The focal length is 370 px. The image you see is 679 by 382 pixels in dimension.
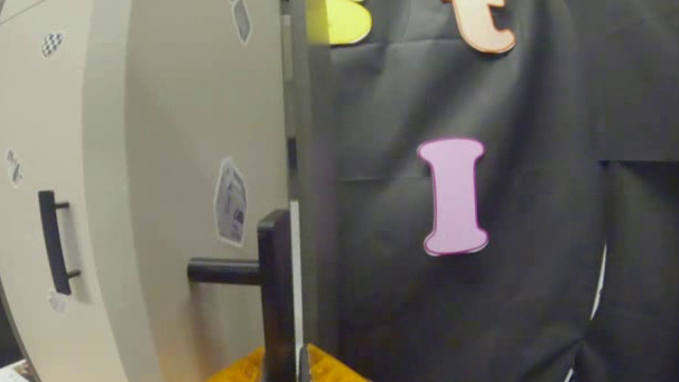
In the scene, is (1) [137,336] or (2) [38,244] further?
(2) [38,244]

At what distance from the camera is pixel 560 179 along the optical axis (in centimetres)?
87.8

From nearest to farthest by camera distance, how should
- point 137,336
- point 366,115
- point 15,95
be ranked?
point 137,336 < point 15,95 < point 366,115

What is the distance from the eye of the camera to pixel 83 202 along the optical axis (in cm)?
34.4

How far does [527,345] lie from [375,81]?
3.204 ft

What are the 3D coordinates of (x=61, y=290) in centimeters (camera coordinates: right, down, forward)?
(-32.9, 13.3, 31.8)

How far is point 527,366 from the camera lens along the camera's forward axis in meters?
0.915

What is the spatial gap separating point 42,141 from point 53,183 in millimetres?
67

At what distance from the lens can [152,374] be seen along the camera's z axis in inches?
3.96

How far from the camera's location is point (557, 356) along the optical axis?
35.34 inches

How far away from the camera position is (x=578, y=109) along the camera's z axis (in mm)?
864

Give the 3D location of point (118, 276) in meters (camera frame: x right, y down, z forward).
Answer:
(-0.071, 0.031, 0.097)

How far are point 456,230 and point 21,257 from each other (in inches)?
35.36

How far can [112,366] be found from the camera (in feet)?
1.189

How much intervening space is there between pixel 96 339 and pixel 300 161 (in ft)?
1.259

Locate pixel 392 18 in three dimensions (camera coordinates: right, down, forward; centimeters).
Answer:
(16.1, -53.2, 87.3)

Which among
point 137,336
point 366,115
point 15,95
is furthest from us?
point 366,115

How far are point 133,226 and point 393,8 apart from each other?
3.273ft

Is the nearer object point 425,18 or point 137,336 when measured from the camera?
point 137,336

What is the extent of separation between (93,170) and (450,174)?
2.748ft

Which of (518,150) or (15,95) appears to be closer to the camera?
(15,95)

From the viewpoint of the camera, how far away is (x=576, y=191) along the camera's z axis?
872mm

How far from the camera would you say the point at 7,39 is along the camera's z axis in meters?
0.334
